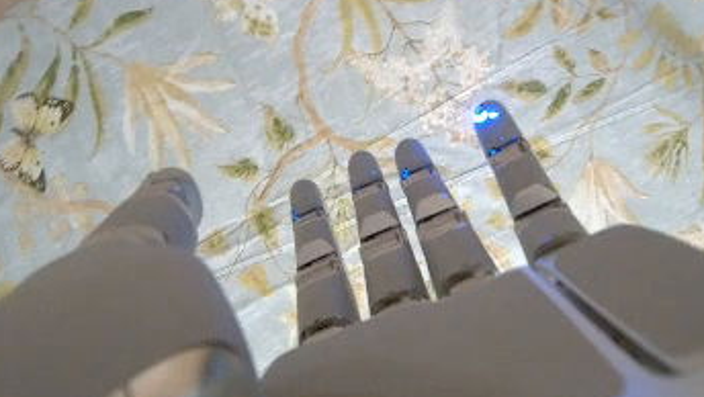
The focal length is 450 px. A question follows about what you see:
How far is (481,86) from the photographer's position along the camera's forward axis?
1.533ft

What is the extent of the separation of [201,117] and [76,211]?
5.60 inches

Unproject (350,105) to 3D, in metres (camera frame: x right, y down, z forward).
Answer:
(-0.001, -0.085, 0.452)

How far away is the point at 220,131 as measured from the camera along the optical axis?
438mm

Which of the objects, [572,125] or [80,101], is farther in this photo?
[572,125]

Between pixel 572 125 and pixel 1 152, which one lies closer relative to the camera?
pixel 1 152

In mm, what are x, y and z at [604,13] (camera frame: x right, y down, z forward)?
(264, -178, 477)

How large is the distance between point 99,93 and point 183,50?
8.4 centimetres

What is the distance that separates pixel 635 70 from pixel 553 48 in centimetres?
9.8

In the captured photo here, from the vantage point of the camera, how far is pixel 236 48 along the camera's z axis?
431 millimetres

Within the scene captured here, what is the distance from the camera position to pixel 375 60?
449 millimetres

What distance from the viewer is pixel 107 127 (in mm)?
424

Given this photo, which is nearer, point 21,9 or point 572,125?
point 21,9

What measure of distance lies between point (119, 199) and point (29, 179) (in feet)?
0.260

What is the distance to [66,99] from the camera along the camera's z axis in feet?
1.367

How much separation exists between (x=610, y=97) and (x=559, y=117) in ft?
0.201

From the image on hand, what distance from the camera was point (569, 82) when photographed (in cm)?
48.0

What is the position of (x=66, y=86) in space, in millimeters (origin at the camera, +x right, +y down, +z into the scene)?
(-259, -93, 415)

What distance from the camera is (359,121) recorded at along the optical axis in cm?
45.5

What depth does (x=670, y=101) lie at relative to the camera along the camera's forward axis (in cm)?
49.8

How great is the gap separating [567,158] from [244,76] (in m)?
0.346
